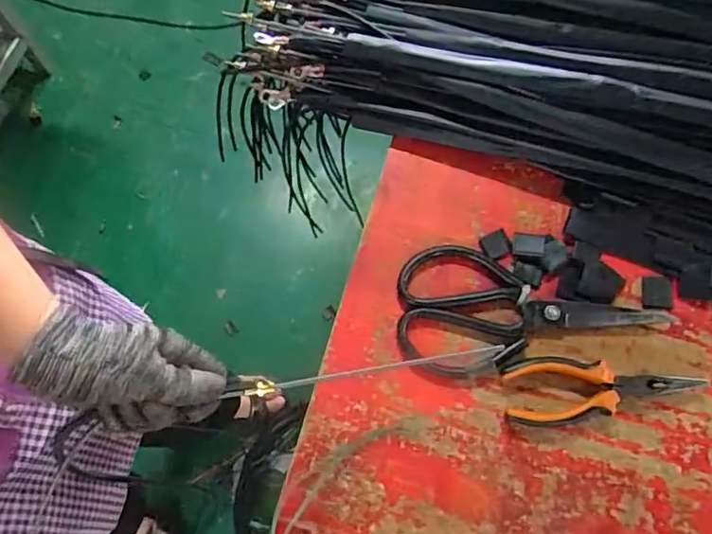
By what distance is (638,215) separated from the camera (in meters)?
0.493

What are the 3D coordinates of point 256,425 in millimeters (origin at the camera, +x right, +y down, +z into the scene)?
(-207, 328, 1136)

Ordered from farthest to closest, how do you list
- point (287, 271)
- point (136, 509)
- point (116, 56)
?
1. point (116, 56)
2. point (287, 271)
3. point (136, 509)

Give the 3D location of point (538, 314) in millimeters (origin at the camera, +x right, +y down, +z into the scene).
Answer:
(155, 41, 467)

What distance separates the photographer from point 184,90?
149.1cm

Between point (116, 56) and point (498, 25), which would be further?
point (116, 56)

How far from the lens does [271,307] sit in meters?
1.279

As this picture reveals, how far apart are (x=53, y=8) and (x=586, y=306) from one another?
5.688 feet

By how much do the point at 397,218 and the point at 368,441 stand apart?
0.196m

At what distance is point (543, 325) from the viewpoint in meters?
0.466

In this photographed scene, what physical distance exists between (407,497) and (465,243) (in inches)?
8.68

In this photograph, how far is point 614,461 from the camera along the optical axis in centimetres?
43.6

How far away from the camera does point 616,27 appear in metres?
0.511

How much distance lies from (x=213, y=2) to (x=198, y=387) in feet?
4.822

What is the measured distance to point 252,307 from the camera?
4.194 ft

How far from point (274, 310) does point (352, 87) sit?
821 millimetres

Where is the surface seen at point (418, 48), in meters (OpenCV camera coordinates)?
(0.055, -0.194, 0.488)

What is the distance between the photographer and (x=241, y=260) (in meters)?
1.332

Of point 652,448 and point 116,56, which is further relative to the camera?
point 116,56

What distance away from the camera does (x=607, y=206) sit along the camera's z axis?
0.498 m

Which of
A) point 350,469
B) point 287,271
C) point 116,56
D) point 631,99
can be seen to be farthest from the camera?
point 116,56

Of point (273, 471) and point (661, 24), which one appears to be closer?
point (661, 24)

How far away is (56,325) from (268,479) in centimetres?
89.7
